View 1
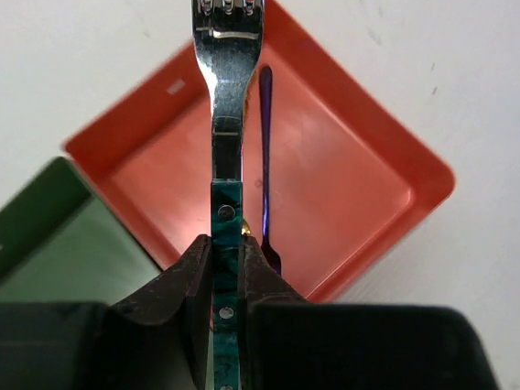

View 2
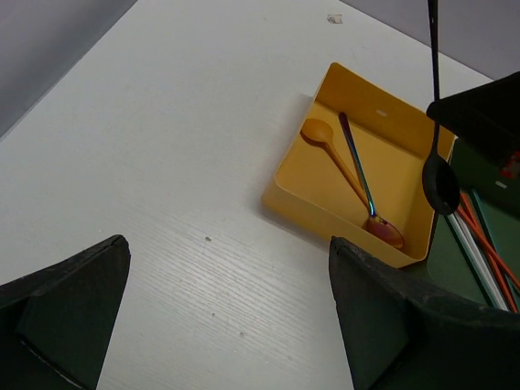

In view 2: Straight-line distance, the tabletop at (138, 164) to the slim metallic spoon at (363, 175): 11.1 inches.
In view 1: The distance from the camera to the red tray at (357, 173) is 11.7 inches.
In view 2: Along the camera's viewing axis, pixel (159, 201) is 15.5 inches out.
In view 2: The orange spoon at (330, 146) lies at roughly 18.8 inches from the camera.
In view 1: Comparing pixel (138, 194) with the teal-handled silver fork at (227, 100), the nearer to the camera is the teal-handled silver fork at (227, 100).
